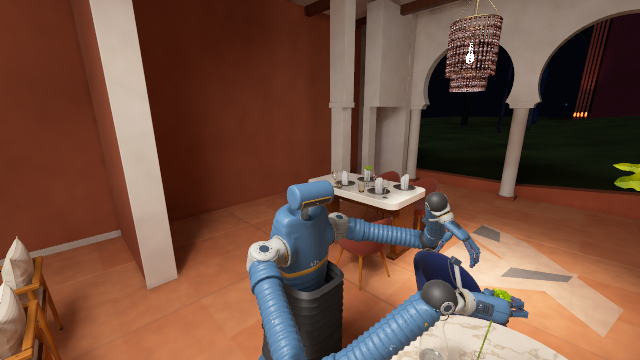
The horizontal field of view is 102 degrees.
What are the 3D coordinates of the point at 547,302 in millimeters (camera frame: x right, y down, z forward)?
(2059, 1109, 2373)

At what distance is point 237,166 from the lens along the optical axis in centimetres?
479.9

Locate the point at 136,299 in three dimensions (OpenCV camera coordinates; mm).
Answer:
(-1716, 1118, 2452)

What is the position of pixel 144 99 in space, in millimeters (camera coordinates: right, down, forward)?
(-1531, -702, 2288)

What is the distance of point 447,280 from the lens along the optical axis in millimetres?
1884

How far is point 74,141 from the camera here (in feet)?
10.59

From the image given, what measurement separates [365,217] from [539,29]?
4.21 meters

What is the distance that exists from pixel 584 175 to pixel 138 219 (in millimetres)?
8523

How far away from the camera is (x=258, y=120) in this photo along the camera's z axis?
4.93m

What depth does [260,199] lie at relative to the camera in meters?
5.22

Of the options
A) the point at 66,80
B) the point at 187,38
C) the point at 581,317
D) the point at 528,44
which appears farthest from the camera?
the point at 528,44

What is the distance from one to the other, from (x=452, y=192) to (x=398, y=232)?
15.583ft

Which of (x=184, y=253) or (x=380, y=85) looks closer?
(x=184, y=253)

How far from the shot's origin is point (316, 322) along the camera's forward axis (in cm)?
126.2

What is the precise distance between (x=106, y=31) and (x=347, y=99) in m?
3.37

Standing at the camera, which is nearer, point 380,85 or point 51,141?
point 51,141

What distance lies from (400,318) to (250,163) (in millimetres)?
4611

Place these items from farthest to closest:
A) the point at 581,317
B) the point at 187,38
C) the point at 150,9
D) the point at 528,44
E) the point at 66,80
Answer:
the point at 528,44 > the point at 187,38 > the point at 150,9 > the point at 66,80 > the point at 581,317

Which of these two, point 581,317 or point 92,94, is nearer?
point 581,317

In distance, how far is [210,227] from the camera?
397.2cm

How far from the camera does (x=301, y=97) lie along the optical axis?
218.01 inches

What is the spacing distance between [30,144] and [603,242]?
712.1 cm

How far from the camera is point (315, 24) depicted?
5.46 meters
